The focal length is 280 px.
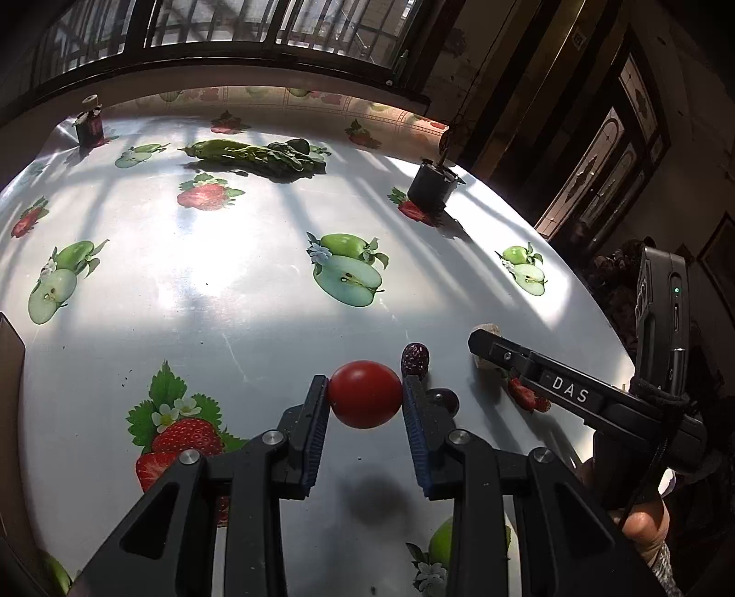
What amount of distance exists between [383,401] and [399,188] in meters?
0.36

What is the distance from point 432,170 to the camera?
33.6 centimetres

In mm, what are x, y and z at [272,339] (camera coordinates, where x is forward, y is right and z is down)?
(172, -60, 19)

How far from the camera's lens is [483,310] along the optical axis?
0.27m

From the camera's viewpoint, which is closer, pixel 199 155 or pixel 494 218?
pixel 199 155

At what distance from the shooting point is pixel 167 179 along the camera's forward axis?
0.24m

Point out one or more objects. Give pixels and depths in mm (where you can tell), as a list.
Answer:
- dark wrinkled date [415,358]: 181 mm
- red tomato [364,393]: 107 mm
- black pot [432,185]: 347 mm
- small dark round fruit [444,398]
- small jar [90,123]
- round table [193,294]: 170 mm

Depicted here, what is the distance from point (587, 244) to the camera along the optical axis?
2.72m

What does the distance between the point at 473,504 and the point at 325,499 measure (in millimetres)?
99

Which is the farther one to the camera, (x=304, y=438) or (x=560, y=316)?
(x=560, y=316)

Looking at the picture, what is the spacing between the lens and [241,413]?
5.36 inches

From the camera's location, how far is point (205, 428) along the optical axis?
0.404 feet

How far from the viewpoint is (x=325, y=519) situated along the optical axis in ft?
0.38

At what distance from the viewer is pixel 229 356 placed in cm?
15.4

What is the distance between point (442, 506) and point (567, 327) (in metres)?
0.28

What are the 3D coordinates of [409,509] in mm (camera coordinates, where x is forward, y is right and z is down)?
(129, 24, 113)

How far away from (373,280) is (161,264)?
17.7 centimetres

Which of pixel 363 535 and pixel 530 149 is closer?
pixel 363 535
